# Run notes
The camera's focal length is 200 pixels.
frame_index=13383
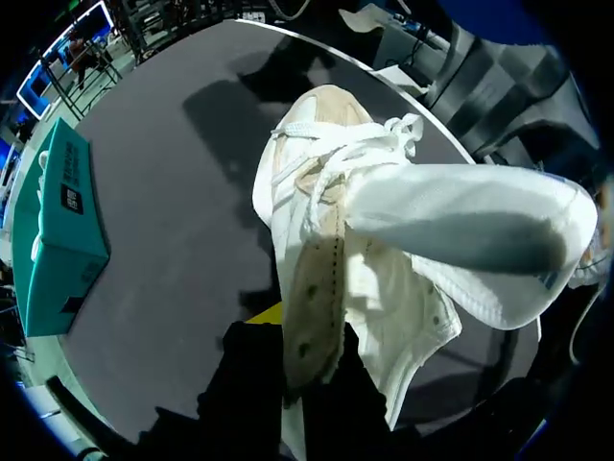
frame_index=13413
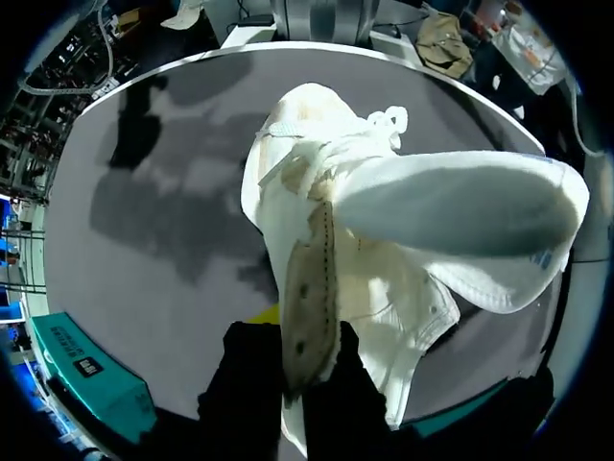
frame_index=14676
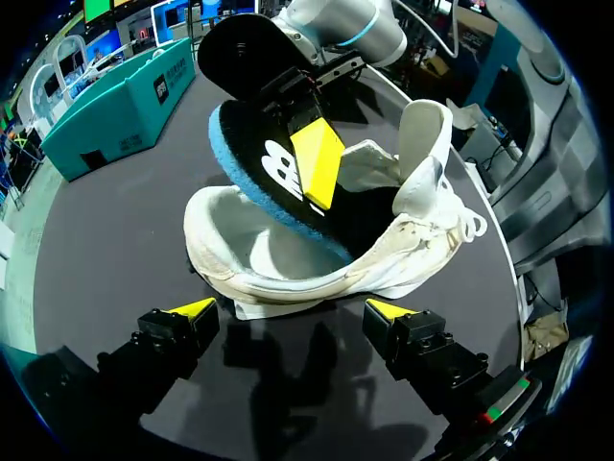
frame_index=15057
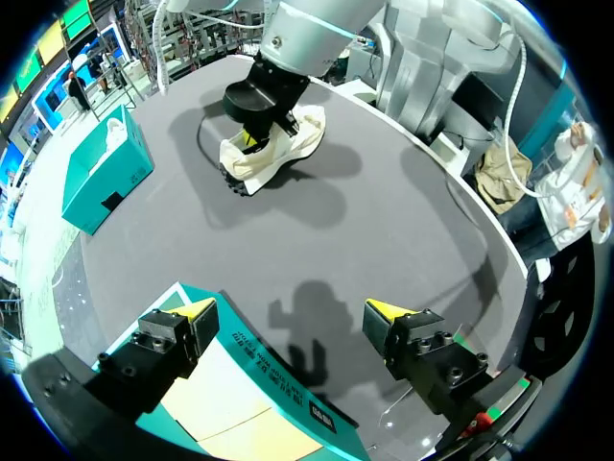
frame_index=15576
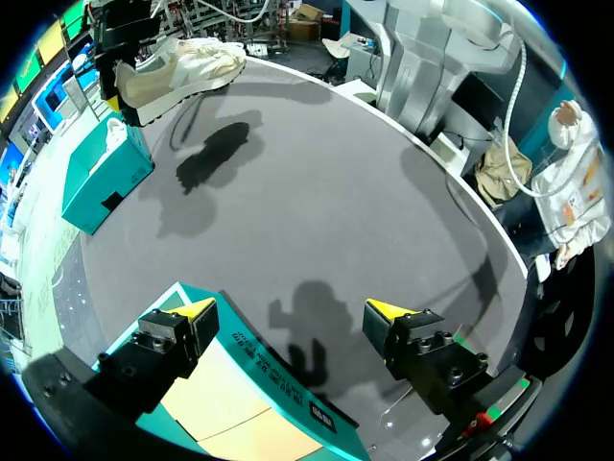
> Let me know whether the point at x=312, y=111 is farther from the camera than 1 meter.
nope
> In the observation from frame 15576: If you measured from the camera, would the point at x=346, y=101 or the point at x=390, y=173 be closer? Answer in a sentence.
The point at x=390, y=173 is closest.
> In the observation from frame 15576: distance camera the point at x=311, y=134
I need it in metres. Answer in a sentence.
It's 0.474 meters away.
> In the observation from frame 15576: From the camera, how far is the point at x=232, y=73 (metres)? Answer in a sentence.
That's 0.298 meters.
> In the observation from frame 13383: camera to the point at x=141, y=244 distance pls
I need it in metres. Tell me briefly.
Looks like 0.224 meters.
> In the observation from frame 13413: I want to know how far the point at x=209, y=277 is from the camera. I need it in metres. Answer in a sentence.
The camera is 0.212 meters from the point at x=209, y=277.
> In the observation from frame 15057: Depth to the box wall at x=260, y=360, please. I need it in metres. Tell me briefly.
Somewhere near 0.229 meters.
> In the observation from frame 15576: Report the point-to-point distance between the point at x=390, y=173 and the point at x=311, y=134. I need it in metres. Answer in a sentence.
I get 0.218 meters.
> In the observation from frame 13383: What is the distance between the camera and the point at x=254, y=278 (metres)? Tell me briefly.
Close to 0.225 meters.
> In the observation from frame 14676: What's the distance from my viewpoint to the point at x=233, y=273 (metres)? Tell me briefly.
0.096 meters or so.
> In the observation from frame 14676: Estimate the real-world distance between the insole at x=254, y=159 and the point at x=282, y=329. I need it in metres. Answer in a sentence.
It comes to 0.155 meters.
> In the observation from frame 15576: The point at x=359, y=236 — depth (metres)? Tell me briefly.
Estimated at 0.372 meters.
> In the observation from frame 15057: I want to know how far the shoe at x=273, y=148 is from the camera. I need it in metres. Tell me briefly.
Approximately 0.356 meters.
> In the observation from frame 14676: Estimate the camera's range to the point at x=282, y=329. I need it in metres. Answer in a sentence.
It's 0.169 meters away.
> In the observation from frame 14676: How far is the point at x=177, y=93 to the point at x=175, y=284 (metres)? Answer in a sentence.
It's about 0.428 meters.
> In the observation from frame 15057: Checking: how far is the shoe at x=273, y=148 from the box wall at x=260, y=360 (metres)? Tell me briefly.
0.351 meters
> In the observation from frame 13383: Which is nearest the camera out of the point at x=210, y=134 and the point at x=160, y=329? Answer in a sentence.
The point at x=160, y=329 is closest.
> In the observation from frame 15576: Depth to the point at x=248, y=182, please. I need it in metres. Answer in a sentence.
Its depth is about 0.417 meters.
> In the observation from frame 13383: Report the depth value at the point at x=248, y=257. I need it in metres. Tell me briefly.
0.229 meters, roughly.
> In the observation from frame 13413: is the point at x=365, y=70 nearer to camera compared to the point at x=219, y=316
nope
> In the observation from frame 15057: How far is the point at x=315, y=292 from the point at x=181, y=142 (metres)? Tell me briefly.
Roughly 0.538 meters in a straight line.
